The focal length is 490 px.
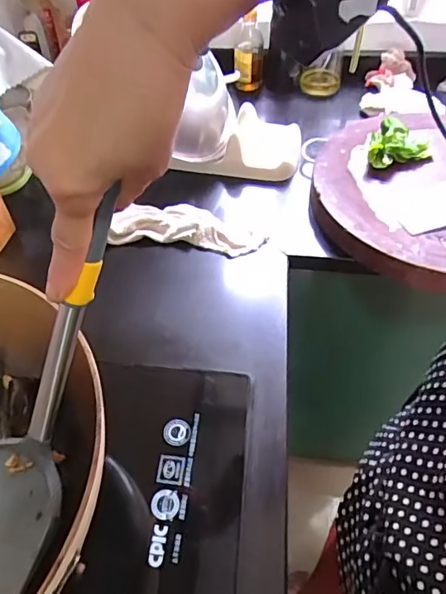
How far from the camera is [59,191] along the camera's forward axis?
0.235 metres

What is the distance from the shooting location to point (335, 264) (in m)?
0.673

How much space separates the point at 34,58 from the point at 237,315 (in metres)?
0.544

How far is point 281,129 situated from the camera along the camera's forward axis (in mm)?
806

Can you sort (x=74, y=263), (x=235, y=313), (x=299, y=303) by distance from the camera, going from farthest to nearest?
(x=299, y=303), (x=235, y=313), (x=74, y=263)

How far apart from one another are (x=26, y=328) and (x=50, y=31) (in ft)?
2.349

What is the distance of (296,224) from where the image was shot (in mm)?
837

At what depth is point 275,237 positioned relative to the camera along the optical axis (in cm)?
86.2

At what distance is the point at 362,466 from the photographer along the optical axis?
0.409 m

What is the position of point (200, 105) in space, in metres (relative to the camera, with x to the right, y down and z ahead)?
(-0.033, -0.286, 0.707)

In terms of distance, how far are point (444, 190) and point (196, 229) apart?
36.4cm

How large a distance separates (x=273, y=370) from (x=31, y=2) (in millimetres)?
773

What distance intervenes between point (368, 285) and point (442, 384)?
43.4 centimetres

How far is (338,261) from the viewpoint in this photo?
669 mm

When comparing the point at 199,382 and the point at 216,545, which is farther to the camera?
the point at 216,545

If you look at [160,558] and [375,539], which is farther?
[160,558]

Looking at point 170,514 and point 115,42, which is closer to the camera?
point 115,42

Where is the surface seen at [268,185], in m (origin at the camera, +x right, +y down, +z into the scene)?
(0.072, -0.179, 0.772)

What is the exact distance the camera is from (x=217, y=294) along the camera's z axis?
62.6cm

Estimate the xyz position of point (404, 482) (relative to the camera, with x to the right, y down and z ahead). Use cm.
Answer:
(11.3, 11.4, 32.2)

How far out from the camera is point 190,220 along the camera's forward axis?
0.681 m

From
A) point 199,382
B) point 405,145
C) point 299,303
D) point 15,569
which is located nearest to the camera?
point 15,569

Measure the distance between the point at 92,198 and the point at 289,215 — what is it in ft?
2.101
